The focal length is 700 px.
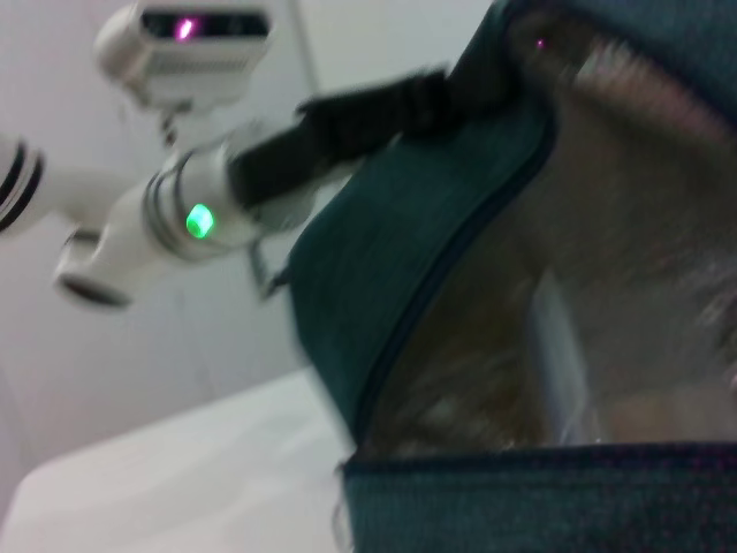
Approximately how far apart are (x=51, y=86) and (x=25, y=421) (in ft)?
1.97

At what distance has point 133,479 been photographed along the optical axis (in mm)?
591

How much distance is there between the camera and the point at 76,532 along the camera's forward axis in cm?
52.4

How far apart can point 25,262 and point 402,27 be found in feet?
2.60

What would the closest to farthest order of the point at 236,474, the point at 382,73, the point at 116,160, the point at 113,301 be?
the point at 113,301 < the point at 236,474 < the point at 382,73 < the point at 116,160

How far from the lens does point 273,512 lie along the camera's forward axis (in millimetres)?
490

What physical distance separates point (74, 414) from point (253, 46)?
1.11 meters

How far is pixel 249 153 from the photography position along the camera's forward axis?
1.096 ft

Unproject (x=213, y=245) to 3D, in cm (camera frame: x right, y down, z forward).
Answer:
(-9.0, -1.8, 38.7)

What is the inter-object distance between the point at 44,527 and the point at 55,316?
80.0 centimetres

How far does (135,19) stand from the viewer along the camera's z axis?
0.35 m

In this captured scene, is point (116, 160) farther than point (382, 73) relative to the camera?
Yes

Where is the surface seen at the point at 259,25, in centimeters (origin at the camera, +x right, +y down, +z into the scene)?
(-6.5, -14.1, 39.2)

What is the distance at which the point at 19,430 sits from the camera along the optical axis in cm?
129.2

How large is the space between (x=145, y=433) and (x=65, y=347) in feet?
2.24

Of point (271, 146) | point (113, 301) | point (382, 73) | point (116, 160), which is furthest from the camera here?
point (116, 160)

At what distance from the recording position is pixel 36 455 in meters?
1.31

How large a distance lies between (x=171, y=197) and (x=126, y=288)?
8.1 cm

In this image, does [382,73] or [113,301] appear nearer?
[113,301]

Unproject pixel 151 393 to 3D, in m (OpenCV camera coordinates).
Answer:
(-0.430, 0.219, 1.340)

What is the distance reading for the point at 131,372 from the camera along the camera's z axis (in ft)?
4.34

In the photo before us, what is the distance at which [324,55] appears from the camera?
116.3 centimetres

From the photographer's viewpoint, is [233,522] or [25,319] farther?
[25,319]
